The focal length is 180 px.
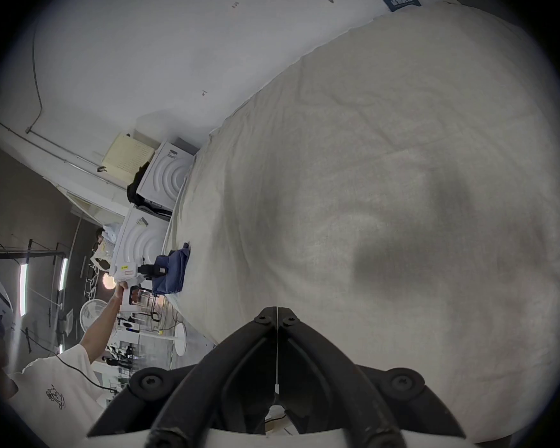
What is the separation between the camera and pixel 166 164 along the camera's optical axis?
4.231 ft

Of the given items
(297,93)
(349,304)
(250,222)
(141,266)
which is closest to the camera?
(349,304)

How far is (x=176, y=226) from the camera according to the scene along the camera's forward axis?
0.862m

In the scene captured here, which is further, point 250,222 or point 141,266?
point 141,266

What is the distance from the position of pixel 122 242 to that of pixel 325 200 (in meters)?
1.421

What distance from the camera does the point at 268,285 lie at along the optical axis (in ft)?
0.836

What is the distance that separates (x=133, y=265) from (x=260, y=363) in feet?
2.331

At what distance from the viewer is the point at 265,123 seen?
1.637ft

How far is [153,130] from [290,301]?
1.939m

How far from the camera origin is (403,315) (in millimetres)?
124

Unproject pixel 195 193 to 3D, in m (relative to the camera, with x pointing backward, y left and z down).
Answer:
(-0.775, 0.389, -0.146)

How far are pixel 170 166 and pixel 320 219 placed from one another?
1.538 meters

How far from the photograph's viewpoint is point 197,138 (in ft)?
4.737

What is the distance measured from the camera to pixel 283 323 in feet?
0.276

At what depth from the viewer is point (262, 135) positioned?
0.466 meters

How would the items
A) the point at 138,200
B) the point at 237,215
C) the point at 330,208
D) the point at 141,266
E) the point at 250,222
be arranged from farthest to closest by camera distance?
the point at 138,200 > the point at 141,266 > the point at 237,215 > the point at 250,222 > the point at 330,208

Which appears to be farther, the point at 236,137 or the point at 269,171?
the point at 236,137

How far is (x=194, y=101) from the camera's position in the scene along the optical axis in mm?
1046

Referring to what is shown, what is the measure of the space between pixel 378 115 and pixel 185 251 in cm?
64.7

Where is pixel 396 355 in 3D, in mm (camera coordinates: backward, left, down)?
(-111, -106, 115)

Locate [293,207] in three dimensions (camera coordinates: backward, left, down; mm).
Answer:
(-277, -21, -26)

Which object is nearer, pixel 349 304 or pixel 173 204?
pixel 349 304

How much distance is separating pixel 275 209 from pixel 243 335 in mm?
244
